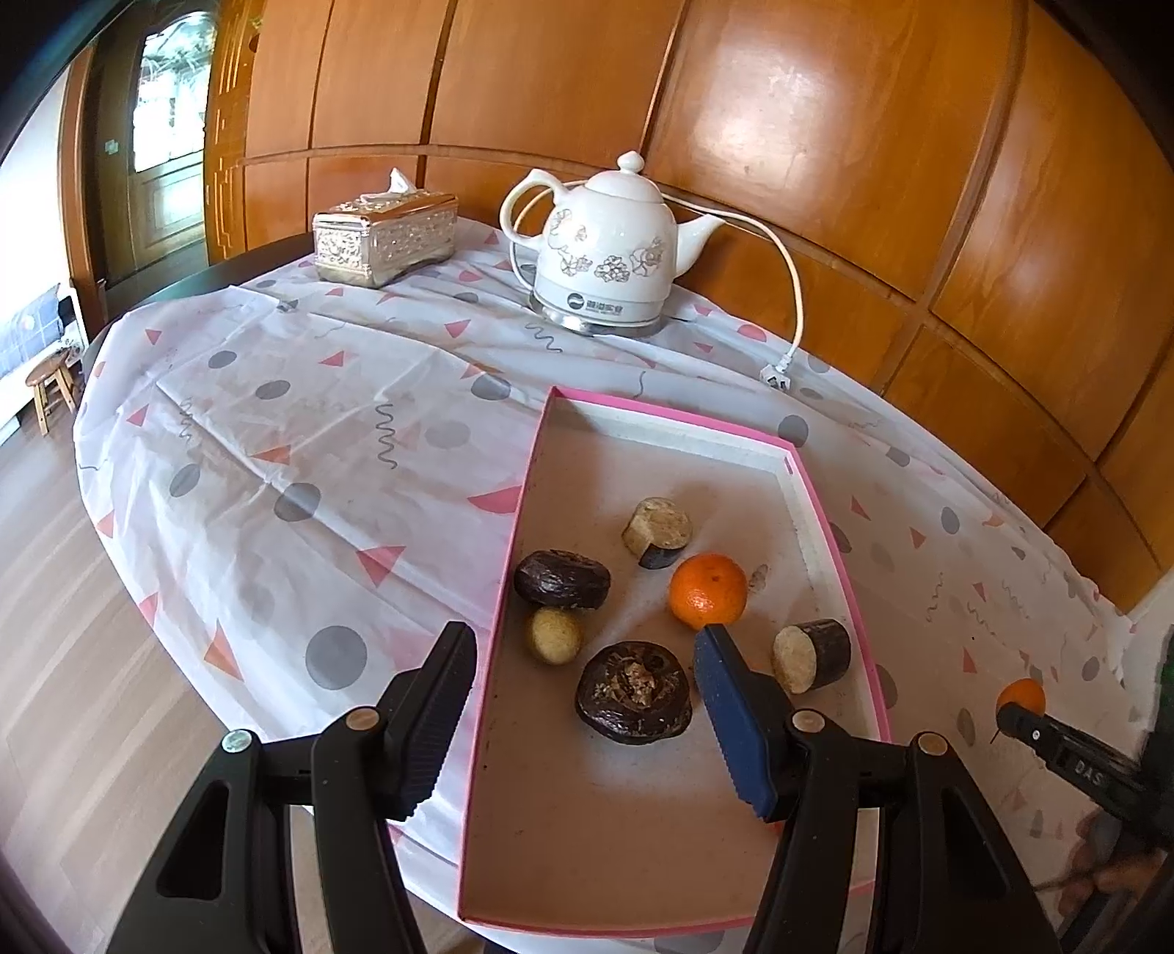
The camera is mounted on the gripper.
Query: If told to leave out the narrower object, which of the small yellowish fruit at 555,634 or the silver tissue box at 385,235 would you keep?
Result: the silver tissue box
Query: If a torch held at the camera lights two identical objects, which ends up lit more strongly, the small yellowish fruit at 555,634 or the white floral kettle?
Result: the small yellowish fruit
